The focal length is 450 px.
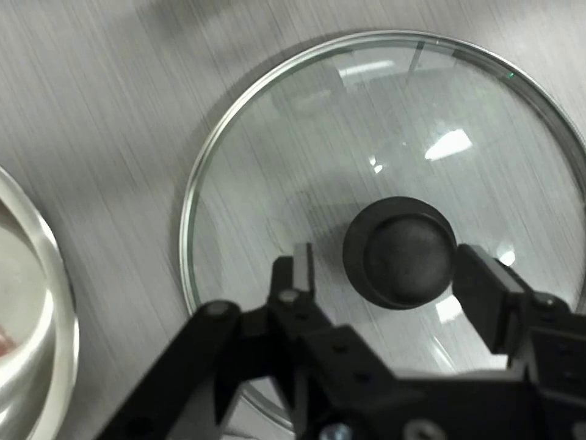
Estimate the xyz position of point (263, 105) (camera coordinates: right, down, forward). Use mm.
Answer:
(-18, -71, 277)

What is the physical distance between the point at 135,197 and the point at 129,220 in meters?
0.015

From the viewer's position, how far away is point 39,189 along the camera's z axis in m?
0.285

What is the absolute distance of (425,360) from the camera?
0.277 meters

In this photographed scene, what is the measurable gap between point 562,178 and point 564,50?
7.7 cm

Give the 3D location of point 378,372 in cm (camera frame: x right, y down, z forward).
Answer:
(1.7, 3.0, 8.9)

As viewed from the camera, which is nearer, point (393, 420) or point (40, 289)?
point (393, 420)

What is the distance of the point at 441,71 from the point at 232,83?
0.128 metres

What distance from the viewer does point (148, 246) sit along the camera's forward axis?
28.3 cm

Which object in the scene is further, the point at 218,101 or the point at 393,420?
the point at 218,101

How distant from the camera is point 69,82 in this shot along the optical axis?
281 mm

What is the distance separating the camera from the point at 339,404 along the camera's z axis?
0.274ft

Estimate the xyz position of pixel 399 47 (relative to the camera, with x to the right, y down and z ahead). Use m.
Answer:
(0.065, -0.105, 0.273)

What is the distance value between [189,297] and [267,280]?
0.162 ft

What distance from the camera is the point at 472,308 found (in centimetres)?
15.5

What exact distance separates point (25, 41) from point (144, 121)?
0.089 metres

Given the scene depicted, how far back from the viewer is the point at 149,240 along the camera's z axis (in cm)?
28.3

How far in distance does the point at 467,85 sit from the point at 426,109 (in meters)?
0.028

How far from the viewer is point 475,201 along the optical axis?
274 millimetres

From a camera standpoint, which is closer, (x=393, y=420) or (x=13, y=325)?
(x=393, y=420)

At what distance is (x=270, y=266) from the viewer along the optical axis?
0.280 m
